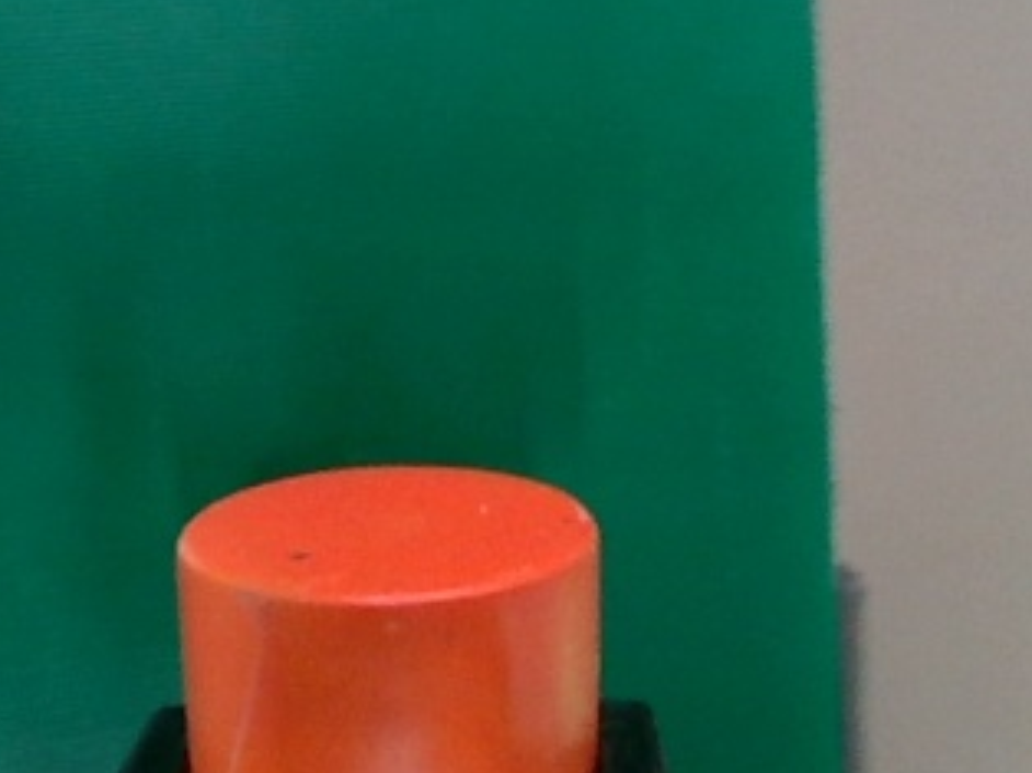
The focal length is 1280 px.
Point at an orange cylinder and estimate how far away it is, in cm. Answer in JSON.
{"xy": [389, 623], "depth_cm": 11.7}
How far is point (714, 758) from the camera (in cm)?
21.3
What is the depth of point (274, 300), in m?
0.186
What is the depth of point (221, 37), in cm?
18.0
